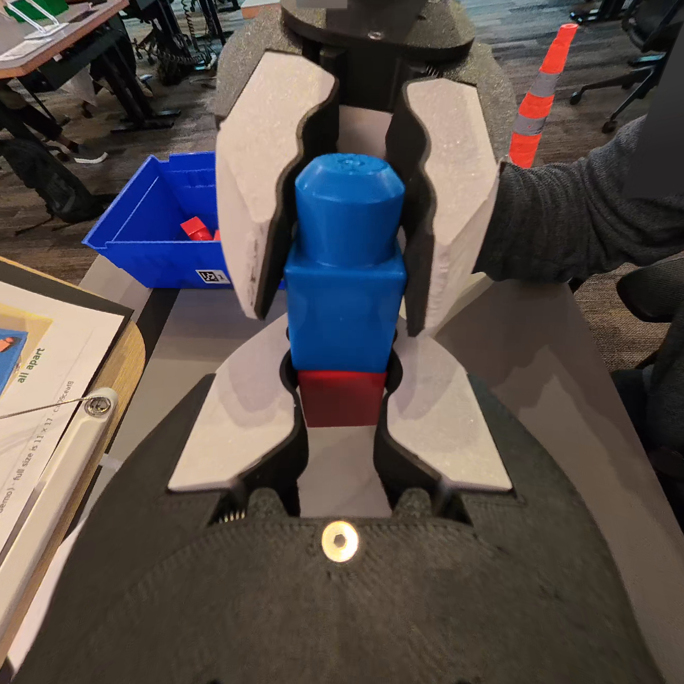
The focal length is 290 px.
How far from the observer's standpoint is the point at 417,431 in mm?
73

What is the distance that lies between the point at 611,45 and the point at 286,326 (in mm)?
4137

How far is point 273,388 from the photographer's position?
3.37 inches

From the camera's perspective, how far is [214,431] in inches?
2.85

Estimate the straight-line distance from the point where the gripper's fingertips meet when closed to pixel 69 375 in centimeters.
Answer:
16.7

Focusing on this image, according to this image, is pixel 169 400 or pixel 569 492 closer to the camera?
pixel 569 492

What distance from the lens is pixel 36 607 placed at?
26.2 cm

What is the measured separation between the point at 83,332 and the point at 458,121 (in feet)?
0.755

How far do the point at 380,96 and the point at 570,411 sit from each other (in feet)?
1.132

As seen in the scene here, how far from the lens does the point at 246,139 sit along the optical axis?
0.076 metres

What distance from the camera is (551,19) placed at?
288.7 centimetres

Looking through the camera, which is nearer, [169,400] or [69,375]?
[69,375]

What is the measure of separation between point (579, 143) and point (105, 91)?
14.380 feet

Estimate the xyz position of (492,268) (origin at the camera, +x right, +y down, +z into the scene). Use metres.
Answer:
(0.169, -0.083, 0.322)

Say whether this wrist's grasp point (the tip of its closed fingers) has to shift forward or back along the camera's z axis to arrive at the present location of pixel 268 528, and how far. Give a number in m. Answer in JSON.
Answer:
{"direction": "back", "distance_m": 0.092}

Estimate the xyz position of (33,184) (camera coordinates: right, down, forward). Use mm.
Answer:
(-1851, -944, 1722)

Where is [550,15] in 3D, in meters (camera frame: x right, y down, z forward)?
(2.137, -3.349, 2.940)

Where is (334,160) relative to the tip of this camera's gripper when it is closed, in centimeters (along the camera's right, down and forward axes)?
(-0.2, -3.1, -7.8)

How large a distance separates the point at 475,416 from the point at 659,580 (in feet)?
1.062

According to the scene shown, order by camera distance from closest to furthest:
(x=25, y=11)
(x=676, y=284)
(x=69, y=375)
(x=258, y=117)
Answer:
(x=258, y=117)
(x=69, y=375)
(x=676, y=284)
(x=25, y=11)

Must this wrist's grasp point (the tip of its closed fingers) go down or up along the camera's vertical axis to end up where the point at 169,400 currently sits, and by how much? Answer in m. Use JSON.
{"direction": "down", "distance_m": 0.084}

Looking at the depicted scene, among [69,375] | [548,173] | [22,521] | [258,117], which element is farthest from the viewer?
[548,173]

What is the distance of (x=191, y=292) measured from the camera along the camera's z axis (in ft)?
1.476

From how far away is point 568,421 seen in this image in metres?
0.301

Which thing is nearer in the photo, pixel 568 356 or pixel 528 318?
pixel 568 356

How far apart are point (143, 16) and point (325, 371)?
13.969 feet

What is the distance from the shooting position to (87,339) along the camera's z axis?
182 mm
